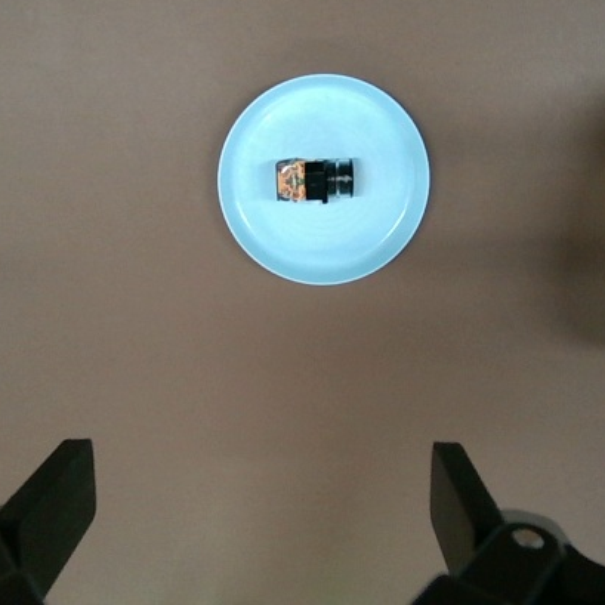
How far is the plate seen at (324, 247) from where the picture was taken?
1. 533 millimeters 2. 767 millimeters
1
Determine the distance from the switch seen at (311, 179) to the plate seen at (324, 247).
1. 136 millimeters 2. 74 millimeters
2
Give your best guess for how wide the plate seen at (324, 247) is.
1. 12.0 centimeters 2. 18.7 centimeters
2
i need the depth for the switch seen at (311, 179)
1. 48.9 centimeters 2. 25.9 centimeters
1
